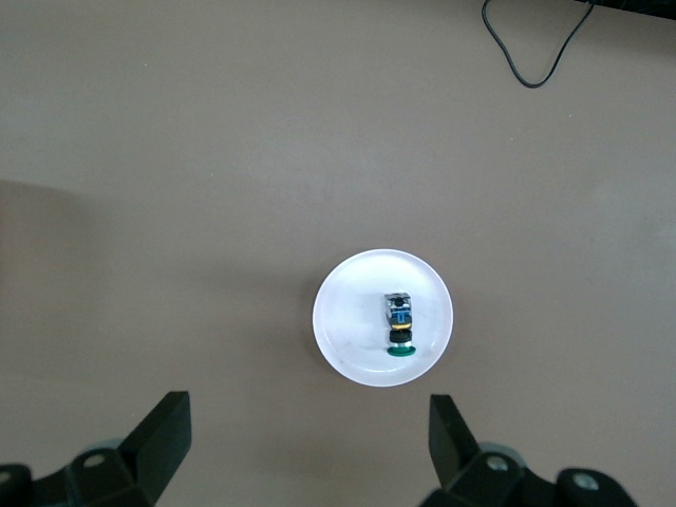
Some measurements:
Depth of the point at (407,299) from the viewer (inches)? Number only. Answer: 20.5
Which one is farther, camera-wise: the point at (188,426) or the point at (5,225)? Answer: point at (5,225)
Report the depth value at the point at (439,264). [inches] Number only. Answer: 21.7
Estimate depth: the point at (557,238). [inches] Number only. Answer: 21.7
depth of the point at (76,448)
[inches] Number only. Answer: 22.2
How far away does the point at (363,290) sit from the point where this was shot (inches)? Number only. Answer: 21.5
